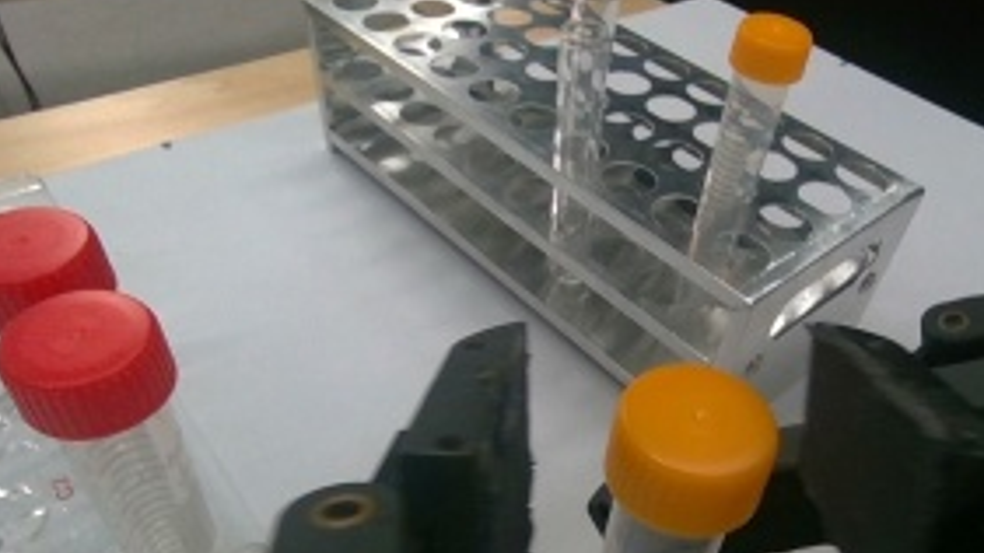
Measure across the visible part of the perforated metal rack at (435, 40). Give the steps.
Actual span ≈ 25.3 cm
Edge pixels: (312, 38), (844, 320)
Span in pixels = sqrt((844 - 312)^2 + (320 - 38)^2) = 602 px
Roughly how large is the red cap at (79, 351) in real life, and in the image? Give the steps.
Actual span ≈ 2.2 cm
Edge pixels: (56, 296), (114, 431)
Span in pixels = sqrt((114 - 56)^2 + (431 - 296)^2) = 147 px
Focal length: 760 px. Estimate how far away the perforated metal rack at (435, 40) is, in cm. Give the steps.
Depth = focal length * actual span / span in pixels = 760 * 25.3 / 602 = 31.9 cm
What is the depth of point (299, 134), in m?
0.377
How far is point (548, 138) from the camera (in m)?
0.259
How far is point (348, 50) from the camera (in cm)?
32.1
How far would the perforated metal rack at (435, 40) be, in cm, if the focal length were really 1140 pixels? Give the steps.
Depth = focal length * actual span / span in pixels = 1140 * 25.3 / 602 = 47.9 cm
